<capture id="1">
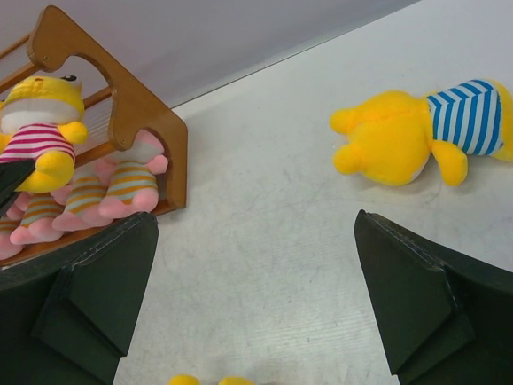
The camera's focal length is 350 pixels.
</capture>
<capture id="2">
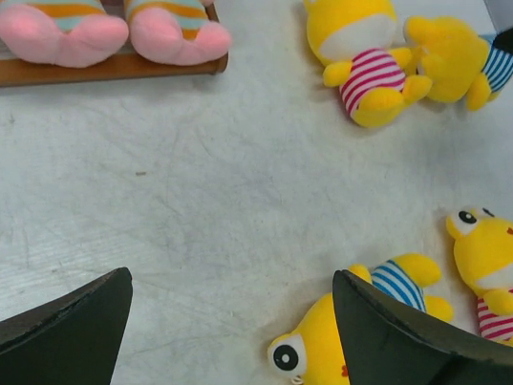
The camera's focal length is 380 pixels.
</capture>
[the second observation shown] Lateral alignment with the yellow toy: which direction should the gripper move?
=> right
